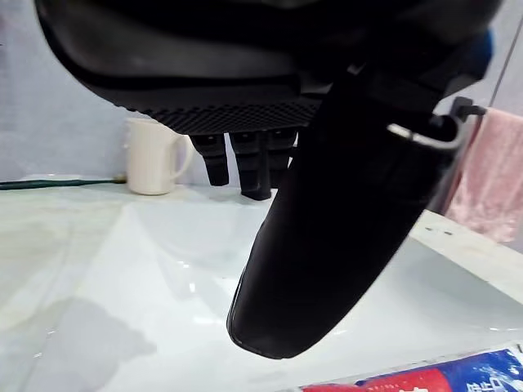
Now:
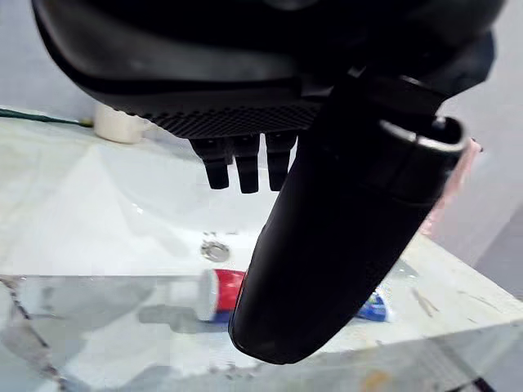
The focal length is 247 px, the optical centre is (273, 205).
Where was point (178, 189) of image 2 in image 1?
[216, 233]
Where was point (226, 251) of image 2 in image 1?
hidden
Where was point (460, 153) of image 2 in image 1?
on the gripper
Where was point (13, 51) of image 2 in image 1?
[43, 120]
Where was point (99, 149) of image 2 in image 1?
[134, 206]
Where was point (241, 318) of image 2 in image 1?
on the gripper
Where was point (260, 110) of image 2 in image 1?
on the gripper
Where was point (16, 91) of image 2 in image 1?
[51, 158]
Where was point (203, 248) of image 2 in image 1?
hidden
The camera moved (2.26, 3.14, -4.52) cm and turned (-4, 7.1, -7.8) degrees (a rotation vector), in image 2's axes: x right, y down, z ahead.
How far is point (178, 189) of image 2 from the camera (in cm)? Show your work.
Match in image 1: (216, 233)
Lens distortion: small
Without the rotation = (216, 233) rotated by (4, -7.1, 7.8) degrees = (181, 206)
Disparity in y = 206 - 189 = 17 px
Pixels from centre = 206 - 205 = 1 px
Depth = (focal length · move down - pixels from centre · move ahead) / disparity = (247 · 3.14 - 1 · (-4.52)) / 17 = (775.58 - (-4.52)) / 17 = 780.1 / 17 = 45.9 cm
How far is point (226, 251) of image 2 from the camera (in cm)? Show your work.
Match in image 1: hidden, so can't triangulate
Depth ≈ 46.4 cm
